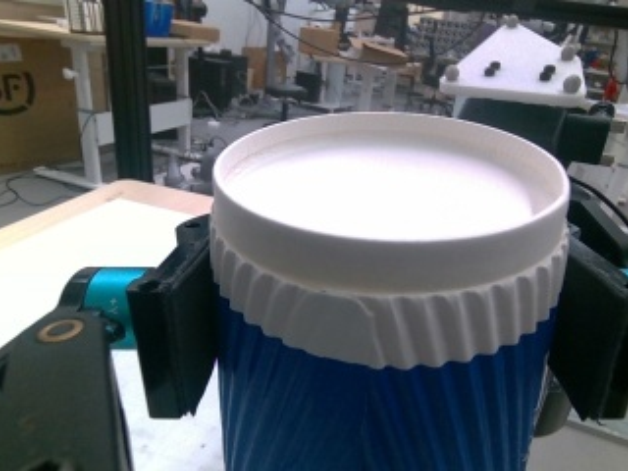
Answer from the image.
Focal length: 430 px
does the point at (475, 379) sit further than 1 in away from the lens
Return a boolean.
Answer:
True
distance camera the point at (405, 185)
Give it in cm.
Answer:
~8.2 cm.
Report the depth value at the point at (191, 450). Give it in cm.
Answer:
~27.0 cm.
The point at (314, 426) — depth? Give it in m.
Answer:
~0.069 m.
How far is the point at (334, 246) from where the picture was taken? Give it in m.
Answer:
~0.060 m.
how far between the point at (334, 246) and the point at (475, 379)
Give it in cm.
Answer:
~3.1 cm.
